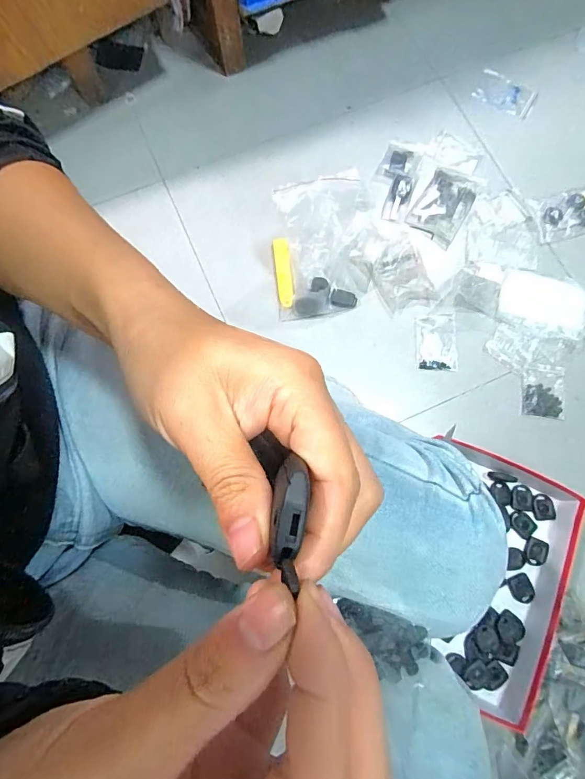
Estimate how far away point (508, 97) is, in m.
0.807
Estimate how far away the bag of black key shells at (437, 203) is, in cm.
75.1
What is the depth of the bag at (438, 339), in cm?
69.9
